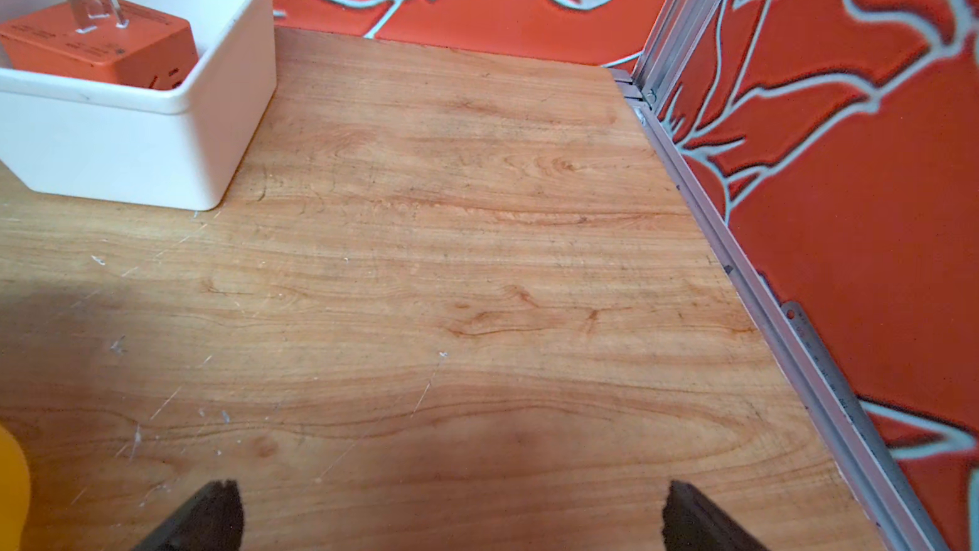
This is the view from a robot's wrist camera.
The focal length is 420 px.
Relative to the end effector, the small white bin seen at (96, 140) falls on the left.
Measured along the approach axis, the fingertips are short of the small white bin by 13.6 centimetres.
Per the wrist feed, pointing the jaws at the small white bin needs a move up.
